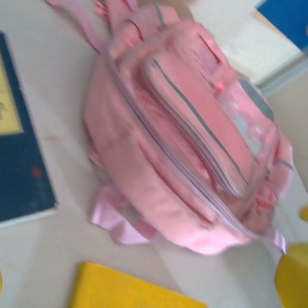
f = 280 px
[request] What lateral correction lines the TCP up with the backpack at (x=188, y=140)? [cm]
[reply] Should be 5.9 cm right.
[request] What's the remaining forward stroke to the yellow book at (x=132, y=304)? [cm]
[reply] 9.3 cm along the approach axis.
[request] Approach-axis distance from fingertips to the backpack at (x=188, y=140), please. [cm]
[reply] Estimated 22.6 cm.
